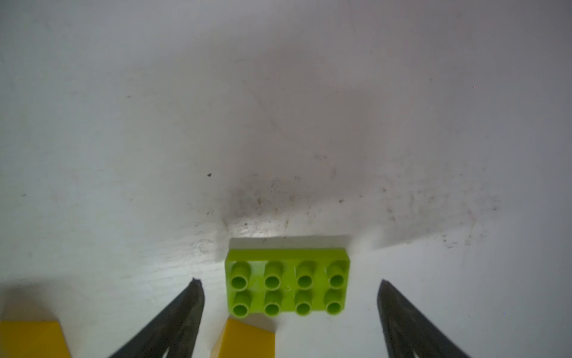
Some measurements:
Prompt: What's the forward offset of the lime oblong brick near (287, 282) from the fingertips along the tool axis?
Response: 8 mm ahead.

